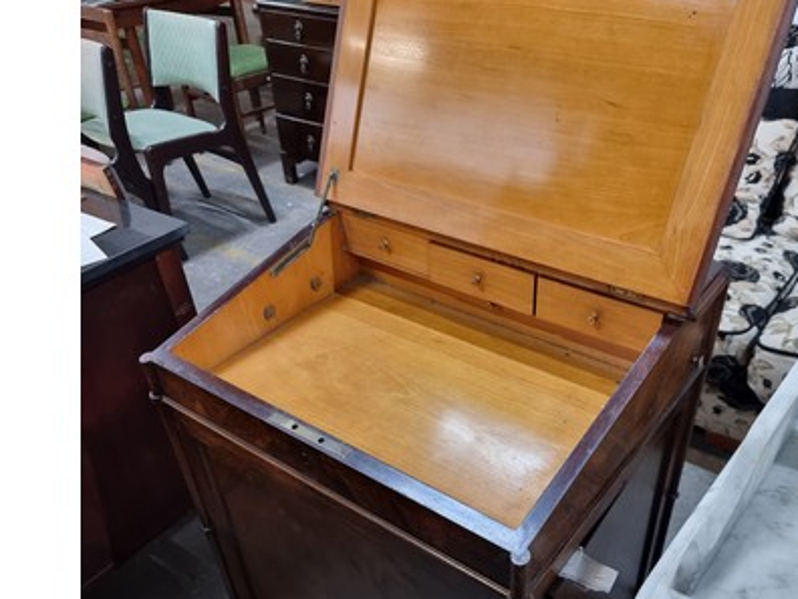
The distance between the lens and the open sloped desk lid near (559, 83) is 110.0cm.
